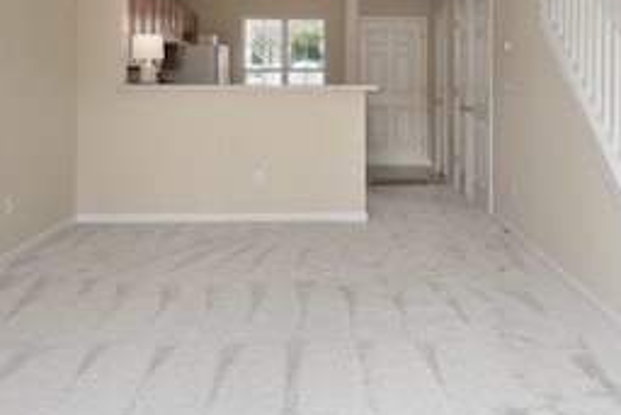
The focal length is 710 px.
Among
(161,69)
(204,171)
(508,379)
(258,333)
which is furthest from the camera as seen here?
(161,69)

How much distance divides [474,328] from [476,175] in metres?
3.28

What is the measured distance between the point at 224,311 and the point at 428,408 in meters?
1.43

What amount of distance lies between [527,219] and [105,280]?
2761 millimetres

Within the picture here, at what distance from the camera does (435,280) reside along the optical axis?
427 centimetres

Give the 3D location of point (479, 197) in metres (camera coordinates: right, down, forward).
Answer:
(1.55, -0.11, 6.44)

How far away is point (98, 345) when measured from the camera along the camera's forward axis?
336 centimetres

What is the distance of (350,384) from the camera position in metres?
2.89

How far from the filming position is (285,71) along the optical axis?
9.35 m

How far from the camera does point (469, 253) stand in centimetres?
488

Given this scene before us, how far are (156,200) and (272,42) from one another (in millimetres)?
3981

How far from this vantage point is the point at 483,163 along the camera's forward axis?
6.23 m

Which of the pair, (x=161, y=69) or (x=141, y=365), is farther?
(x=161, y=69)

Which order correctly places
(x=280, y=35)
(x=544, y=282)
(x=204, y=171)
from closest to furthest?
(x=544, y=282) → (x=204, y=171) → (x=280, y=35)

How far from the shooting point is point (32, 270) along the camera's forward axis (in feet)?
15.2

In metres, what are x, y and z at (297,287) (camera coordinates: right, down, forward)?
(-0.06, 0.43, 4.18)

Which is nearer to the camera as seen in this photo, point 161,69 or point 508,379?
point 508,379

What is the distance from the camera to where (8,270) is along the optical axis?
464 cm

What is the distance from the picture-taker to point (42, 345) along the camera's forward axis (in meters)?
3.38

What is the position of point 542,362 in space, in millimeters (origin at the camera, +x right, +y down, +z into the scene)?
(978, 631, 3041)

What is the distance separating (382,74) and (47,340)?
21.3ft

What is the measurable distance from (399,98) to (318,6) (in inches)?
63.4

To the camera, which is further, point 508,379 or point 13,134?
point 13,134
